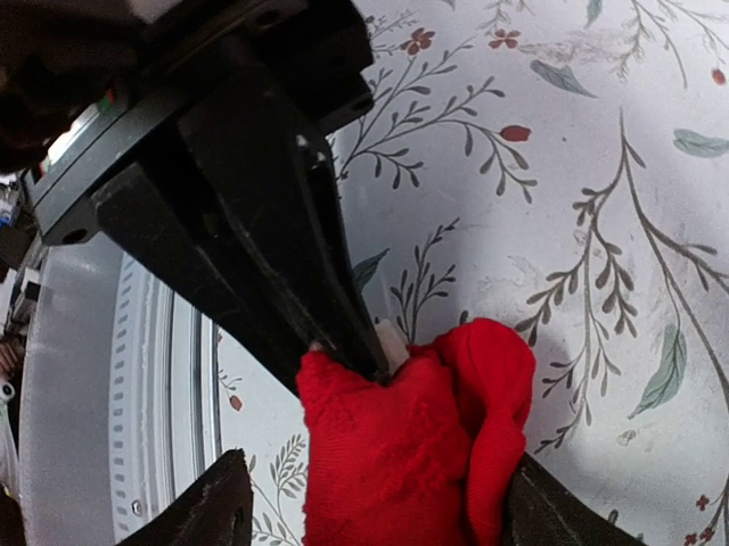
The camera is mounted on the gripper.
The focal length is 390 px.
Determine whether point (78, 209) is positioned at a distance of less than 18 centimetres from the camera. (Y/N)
Y
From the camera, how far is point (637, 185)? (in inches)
3.8 inches
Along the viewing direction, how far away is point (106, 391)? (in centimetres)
22.9 centimetres
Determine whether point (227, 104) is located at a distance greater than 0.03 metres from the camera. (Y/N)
Y
